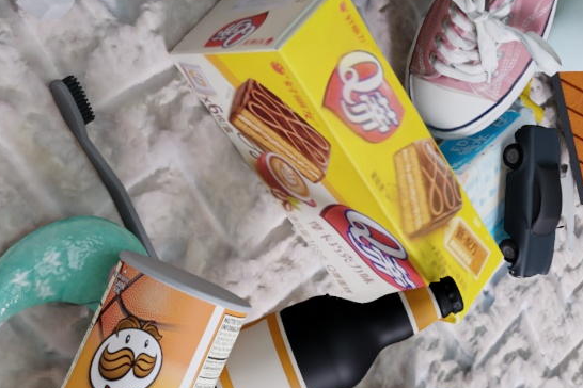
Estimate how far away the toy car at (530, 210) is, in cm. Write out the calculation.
Endpoints: (533, 125), (528, 277)
Physical size ≈ 11.0 cm
Size in pixels = √((533 - 528)² + (277 - 125)²) = 152 px
Focal length ≈ 980 px
Distance from the camera = focal length × physical size / size in pixels = 980 × 11.0 / 152 = 70.9 cm
